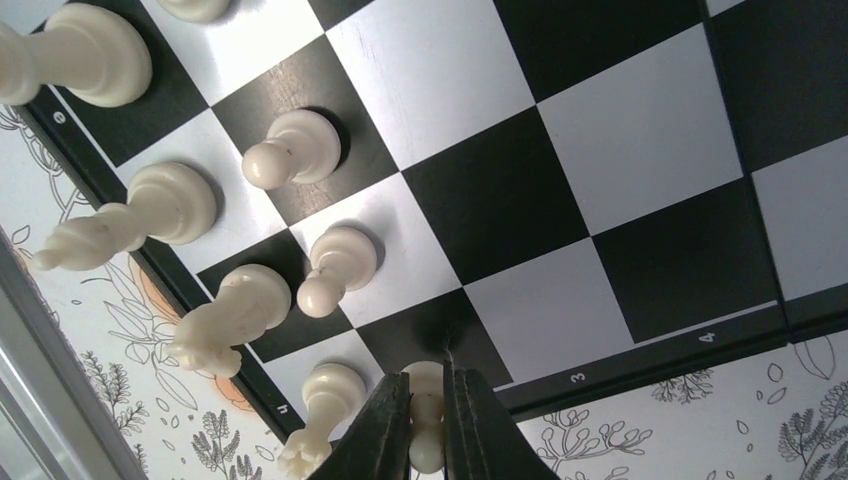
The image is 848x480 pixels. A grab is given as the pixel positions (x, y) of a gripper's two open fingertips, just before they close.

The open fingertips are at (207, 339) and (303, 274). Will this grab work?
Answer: Yes

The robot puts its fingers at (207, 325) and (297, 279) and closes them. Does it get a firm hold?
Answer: Yes

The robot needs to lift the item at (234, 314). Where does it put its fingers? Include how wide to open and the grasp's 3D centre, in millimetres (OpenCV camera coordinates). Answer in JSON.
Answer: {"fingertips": [[179, 271], [325, 331]], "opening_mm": 39, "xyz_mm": [-43, 14, 106]}

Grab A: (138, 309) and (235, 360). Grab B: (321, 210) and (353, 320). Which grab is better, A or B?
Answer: B

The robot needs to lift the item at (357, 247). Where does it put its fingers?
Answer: [[291, 229], [398, 293]]

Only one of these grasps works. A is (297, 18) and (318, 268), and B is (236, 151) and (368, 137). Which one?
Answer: B

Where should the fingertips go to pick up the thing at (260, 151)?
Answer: [[273, 196], [329, 102]]

